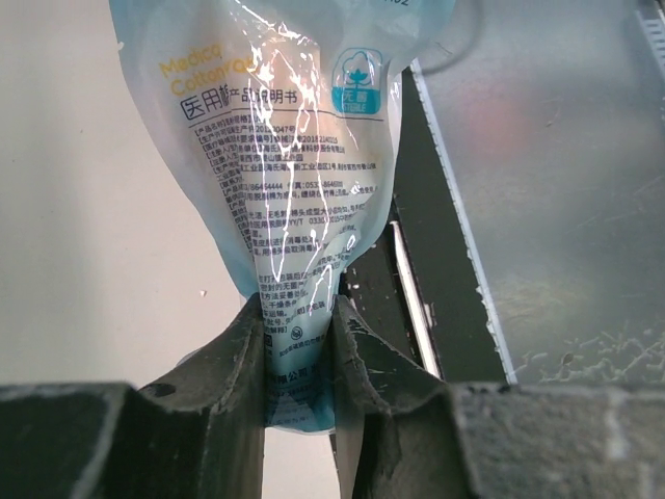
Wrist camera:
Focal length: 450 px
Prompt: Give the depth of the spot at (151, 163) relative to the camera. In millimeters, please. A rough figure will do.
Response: 336 millimeters.

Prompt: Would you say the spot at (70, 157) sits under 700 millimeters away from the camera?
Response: Yes.

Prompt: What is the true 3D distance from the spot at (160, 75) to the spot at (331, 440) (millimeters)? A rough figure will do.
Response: 283 millimeters.

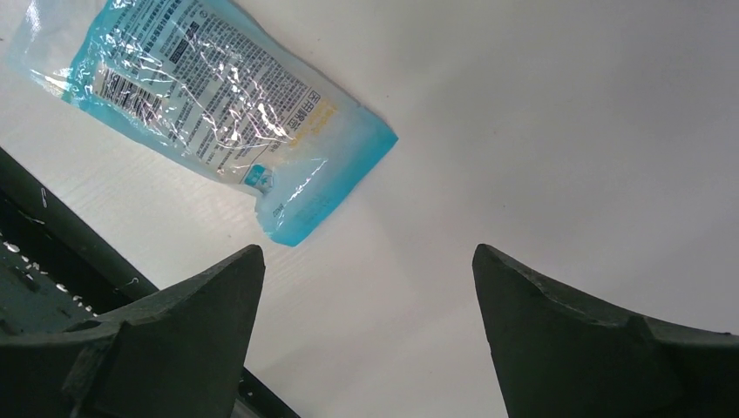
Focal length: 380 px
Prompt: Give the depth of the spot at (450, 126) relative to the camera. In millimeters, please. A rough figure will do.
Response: 218 millimeters.

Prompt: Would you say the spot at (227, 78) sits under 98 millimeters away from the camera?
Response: No.

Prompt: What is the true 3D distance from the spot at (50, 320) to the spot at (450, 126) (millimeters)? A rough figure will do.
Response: 276 millimeters.

